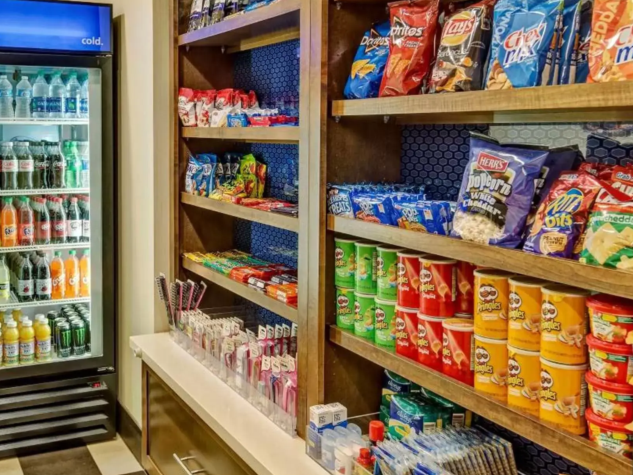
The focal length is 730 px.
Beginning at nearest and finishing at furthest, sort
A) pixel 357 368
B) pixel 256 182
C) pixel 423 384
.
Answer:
pixel 423 384 → pixel 357 368 → pixel 256 182

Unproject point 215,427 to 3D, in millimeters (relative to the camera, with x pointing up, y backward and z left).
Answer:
(-645, -2462, 345)

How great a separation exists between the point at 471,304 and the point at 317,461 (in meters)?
0.66

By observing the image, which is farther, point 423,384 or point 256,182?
point 256,182

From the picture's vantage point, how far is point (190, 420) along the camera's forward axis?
9.16 ft

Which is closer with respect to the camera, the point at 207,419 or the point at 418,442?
the point at 418,442

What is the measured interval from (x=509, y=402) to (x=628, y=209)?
1.70 feet

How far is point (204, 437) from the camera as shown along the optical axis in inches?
105

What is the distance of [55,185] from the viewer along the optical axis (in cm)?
383

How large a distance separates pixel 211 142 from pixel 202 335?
36.6 inches

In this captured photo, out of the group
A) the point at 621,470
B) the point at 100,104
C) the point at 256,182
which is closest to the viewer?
the point at 621,470

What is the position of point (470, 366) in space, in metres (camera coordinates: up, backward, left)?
(-0.31, -1.83, -0.36)

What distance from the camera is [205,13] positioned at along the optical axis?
10.1 feet

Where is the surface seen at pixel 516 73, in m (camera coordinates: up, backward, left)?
(0.35, -1.64, -0.42)

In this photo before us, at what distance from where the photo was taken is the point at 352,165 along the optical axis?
2.27 meters

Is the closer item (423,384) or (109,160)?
(423,384)

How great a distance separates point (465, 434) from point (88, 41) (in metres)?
2.75

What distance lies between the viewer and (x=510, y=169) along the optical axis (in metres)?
1.67

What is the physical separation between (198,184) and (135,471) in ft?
4.87

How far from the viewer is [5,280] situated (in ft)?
12.4

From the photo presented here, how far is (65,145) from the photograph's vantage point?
12.7 feet

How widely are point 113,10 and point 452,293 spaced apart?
2741mm

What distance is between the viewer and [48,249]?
3.87 m
